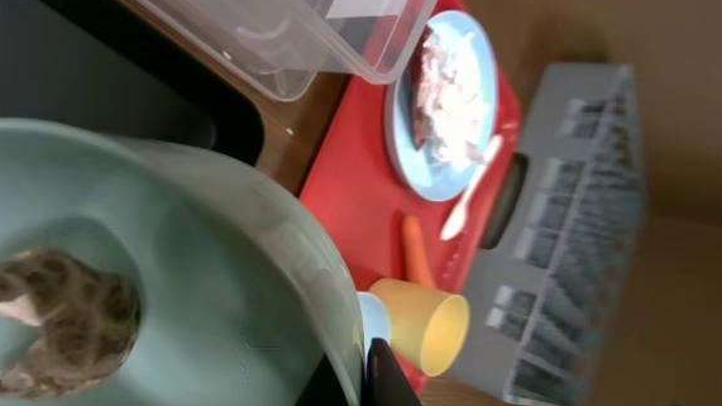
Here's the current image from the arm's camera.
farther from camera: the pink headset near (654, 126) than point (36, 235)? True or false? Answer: not found
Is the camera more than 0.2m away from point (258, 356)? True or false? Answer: false
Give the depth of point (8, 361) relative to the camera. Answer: around 0.110m
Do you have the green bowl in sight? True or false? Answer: true
